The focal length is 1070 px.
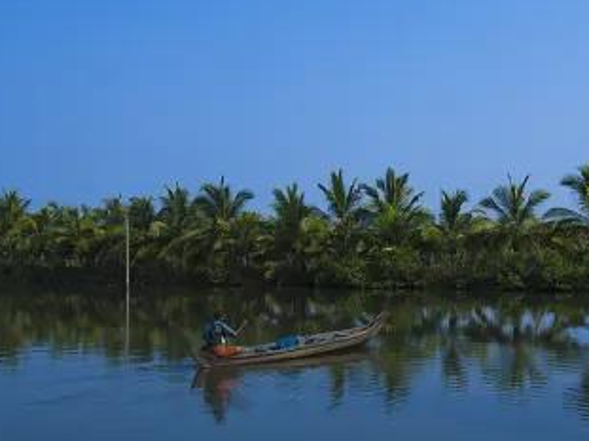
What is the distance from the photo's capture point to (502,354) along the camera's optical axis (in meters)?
23.7

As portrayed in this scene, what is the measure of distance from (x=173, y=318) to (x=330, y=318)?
5199 millimetres

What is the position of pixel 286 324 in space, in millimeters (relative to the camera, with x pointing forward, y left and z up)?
(33009, 209, -3198)

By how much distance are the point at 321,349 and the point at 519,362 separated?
4222 mm

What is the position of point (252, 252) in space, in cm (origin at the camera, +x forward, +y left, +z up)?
(5565, 208, -167)

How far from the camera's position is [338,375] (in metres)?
20.6

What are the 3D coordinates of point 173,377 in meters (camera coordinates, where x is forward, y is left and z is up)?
(20.62, 2.27, -2.98)

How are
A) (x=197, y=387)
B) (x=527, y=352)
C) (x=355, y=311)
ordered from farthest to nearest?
1. (x=355, y=311)
2. (x=527, y=352)
3. (x=197, y=387)

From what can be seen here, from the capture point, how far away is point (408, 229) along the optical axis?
165 feet

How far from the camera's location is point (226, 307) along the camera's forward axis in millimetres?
41929

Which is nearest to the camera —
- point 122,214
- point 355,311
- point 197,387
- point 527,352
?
point 197,387

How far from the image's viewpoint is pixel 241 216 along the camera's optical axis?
184 ft

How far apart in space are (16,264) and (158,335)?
38.6 m

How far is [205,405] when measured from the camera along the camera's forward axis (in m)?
17.4

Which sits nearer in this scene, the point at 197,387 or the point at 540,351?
the point at 197,387

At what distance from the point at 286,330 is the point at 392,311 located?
7.63 meters

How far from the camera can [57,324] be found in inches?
1335

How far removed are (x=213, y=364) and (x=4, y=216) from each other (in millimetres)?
48143

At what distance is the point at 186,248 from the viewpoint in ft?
184

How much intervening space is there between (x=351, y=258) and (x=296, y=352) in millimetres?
30473

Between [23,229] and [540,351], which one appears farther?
[23,229]

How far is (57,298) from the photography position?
1983 inches

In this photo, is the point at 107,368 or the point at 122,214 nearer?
the point at 107,368
